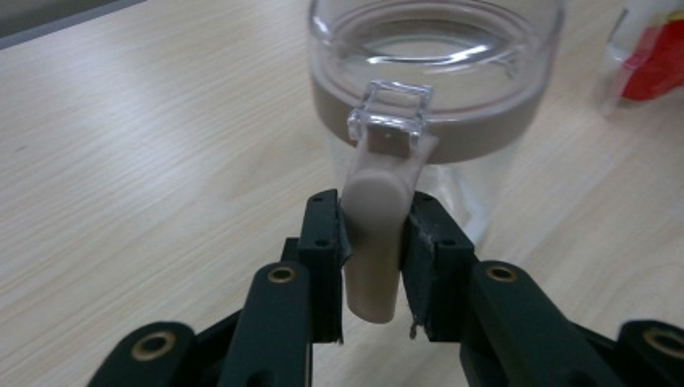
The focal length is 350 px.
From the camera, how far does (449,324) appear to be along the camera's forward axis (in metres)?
0.078

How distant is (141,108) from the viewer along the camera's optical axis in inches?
11.07

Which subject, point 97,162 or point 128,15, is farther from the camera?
point 128,15

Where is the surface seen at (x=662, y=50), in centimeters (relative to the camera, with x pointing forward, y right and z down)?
(19.9, 18.3, -8.2)

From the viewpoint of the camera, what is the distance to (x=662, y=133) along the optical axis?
0.683 ft

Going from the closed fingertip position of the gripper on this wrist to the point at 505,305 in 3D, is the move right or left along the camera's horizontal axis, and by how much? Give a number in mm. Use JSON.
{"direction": "right", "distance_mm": 20}

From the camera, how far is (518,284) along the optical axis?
68 mm

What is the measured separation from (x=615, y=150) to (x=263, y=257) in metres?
0.210

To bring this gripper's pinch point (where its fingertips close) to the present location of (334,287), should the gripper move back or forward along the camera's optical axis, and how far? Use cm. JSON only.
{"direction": "back", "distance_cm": 3.7}

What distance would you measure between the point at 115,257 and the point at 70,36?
34.4 centimetres

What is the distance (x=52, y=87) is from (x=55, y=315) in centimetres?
24.8

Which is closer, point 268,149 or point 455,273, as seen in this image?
point 455,273

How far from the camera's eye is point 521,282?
2.68 inches

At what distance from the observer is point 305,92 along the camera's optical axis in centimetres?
27.4

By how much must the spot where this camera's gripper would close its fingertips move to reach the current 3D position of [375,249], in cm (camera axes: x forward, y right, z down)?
(-2.1, -0.1, 0.7)

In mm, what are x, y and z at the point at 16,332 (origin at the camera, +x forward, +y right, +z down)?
(166, -155, 66)

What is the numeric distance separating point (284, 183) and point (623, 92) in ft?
0.742

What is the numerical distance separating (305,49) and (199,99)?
0.348 ft

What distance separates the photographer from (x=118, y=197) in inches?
8.60

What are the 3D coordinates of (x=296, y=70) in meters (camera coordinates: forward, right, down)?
(0.296, -0.039, -0.105)

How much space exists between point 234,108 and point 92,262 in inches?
5.53

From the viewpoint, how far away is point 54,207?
0.218 metres

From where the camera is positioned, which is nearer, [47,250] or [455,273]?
[455,273]

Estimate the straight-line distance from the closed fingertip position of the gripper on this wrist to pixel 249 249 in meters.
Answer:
0.095

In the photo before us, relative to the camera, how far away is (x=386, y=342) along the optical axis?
14.9 cm

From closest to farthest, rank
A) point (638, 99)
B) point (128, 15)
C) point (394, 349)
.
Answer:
point (394, 349) → point (638, 99) → point (128, 15)

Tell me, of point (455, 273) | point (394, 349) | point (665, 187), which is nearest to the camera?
point (455, 273)
